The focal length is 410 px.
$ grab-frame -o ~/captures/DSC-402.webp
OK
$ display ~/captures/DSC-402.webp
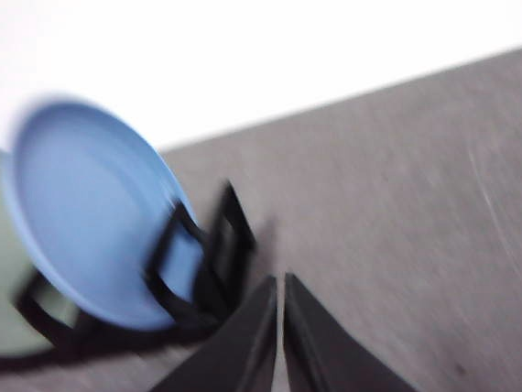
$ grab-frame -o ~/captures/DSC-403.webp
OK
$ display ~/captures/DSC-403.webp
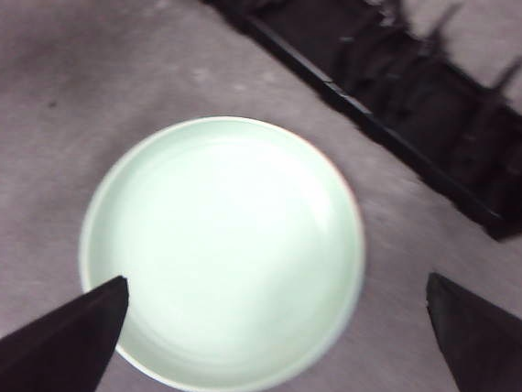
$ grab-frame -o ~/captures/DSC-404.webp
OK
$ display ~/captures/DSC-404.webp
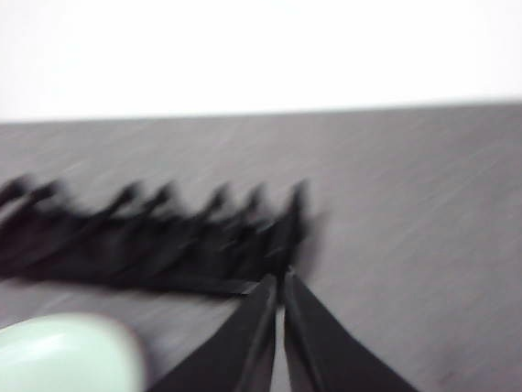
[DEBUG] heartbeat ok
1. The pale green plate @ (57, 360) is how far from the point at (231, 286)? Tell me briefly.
Best guess: 17.5 cm.
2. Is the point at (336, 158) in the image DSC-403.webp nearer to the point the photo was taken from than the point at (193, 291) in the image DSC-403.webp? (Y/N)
N.
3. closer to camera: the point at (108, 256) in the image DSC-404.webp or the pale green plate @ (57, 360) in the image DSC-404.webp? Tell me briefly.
The pale green plate @ (57, 360) in the image DSC-404.webp, I think.
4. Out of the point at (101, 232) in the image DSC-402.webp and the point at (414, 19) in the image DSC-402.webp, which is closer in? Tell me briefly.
Pretty sure it's the point at (101, 232) in the image DSC-402.webp.
